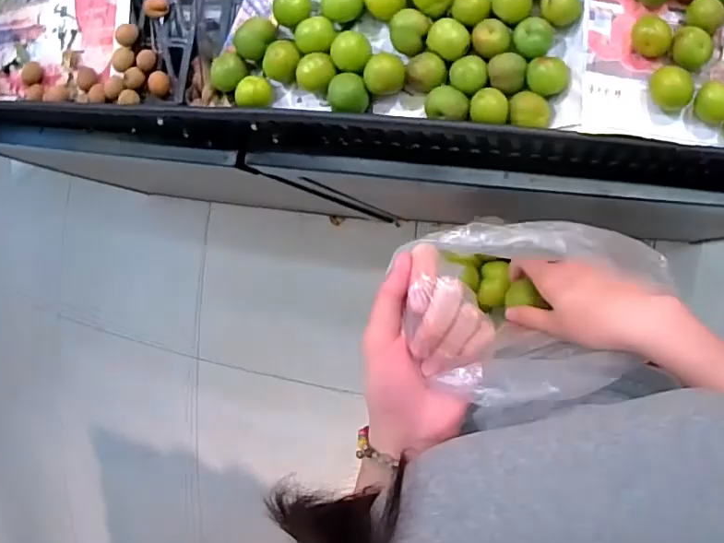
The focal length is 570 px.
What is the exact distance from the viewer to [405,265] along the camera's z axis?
31.4cm

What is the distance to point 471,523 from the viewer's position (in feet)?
0.748

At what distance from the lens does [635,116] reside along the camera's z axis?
41.2 centimetres

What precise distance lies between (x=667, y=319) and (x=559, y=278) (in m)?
0.088

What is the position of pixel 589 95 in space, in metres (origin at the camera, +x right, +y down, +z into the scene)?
(0.184, -0.143, 0.423)

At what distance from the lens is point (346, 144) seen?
1.957 feet

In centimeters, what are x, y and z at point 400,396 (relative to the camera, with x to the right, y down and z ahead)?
(2.0, 7.1, 31.8)

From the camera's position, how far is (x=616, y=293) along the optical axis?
0.368 m

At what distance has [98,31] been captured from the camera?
1.912 feet

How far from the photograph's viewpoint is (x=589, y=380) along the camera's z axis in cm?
34.8

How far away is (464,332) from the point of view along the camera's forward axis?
30.6cm

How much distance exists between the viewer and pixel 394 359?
0.316 meters

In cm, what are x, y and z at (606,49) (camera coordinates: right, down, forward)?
(20.2, -18.7, 42.1)
